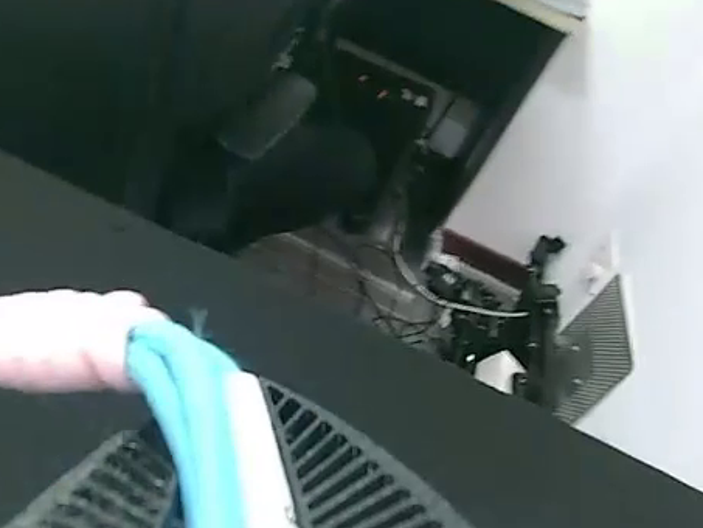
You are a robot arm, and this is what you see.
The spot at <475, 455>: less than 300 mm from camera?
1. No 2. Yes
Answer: 1. No
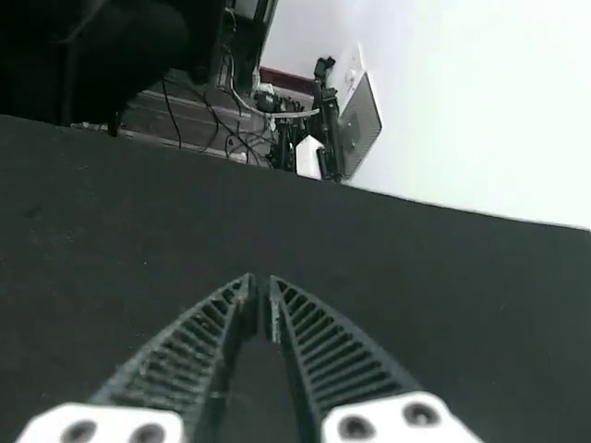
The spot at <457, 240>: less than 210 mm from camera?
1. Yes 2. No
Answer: 2. No
